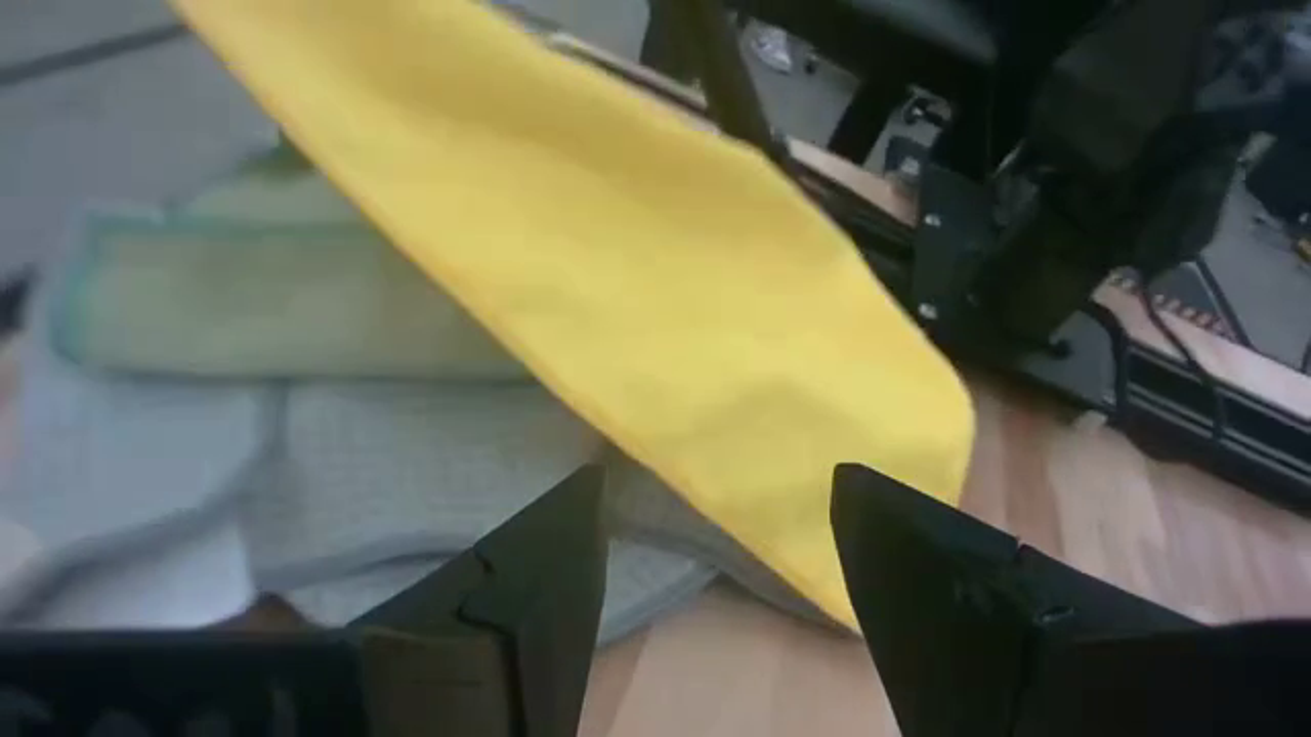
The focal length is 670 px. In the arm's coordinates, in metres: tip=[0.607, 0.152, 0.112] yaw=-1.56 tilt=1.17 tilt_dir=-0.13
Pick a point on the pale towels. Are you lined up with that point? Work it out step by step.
Pale towels: pixel (308, 410)
Where the gripper would land if lowered vertically: (572, 697)
Error right in the picture ≈ -0.091 m
Error up in the picture ≈ 0.071 m
Picture right, in the arm's axes = (cos(yaw), sin(yaw)) = (cos(-1.56), sin(-1.56)) = (0.011, -1.000)
Picture up, in the arm's axes = (-sin(yaw), cos(yaw)) = (1.000, 0.011)
Move = error right · picture right + error up · picture up = -0.091 · (0.011, -1.000) + 0.071 · (1.000, 0.011) = (0.070, 0.092) m
New position = tip + move = (0.607, 0.152) + (0.070, 0.092) = (0.677, 0.244) m
Distance to move = √(0.070² + 0.092²) = 0.116 m
Lined up (within 0.02 m)? 0.116 ≥ 0.02, so no
